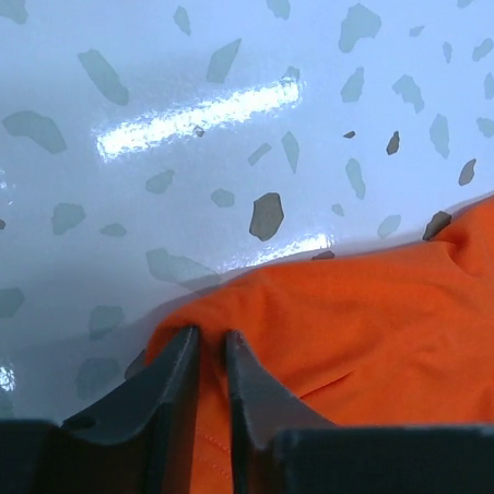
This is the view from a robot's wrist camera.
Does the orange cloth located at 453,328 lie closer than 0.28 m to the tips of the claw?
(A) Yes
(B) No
A
